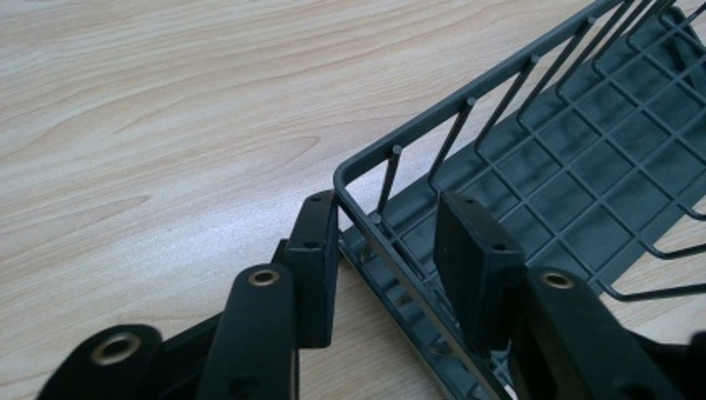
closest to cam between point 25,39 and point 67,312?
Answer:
Point 67,312
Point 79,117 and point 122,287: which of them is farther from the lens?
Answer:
Point 79,117
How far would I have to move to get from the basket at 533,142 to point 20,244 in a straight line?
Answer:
28.4 cm
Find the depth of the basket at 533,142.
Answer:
21.4 cm
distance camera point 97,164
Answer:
20.0 cm
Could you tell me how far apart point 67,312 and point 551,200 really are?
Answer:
25.7 cm
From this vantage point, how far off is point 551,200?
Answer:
20.2 cm
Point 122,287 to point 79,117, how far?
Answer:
10.7 cm
